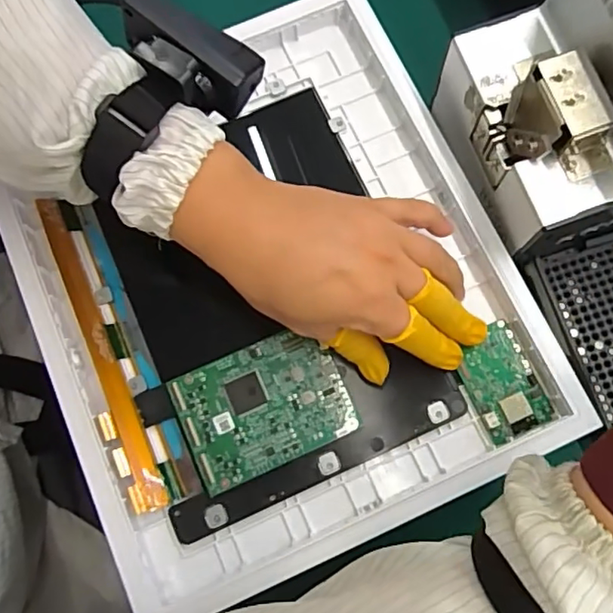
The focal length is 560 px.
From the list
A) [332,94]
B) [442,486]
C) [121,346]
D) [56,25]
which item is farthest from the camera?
[332,94]

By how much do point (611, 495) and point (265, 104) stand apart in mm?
304

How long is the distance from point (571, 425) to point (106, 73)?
297 mm

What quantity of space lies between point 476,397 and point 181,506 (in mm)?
180

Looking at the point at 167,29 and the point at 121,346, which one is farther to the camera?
the point at 121,346

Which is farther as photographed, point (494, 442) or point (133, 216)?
point (494, 442)

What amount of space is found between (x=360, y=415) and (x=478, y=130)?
17.6 centimetres

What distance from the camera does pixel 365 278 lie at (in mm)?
275

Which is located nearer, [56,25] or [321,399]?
[56,25]

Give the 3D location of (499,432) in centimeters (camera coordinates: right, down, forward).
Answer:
(11.1, 7.2, 32.1)

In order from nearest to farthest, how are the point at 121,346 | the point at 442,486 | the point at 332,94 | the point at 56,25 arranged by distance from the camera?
the point at 56,25 < the point at 442,486 < the point at 121,346 < the point at 332,94

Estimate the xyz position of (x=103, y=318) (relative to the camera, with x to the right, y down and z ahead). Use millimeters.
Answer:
(-123, 8, 345)

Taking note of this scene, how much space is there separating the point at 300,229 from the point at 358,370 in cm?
9.5

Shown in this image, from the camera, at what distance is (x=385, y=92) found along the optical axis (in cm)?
37.8

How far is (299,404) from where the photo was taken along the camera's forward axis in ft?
1.06

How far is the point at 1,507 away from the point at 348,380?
0.757 feet

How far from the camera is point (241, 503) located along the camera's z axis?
317 millimetres

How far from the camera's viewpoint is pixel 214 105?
289mm

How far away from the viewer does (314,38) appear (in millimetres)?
393

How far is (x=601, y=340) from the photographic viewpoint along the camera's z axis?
1.125 feet

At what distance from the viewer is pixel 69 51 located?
0.835 feet

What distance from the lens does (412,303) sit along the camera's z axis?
0.29 metres

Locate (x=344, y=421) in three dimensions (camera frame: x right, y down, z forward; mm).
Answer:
(22, 66, 321)
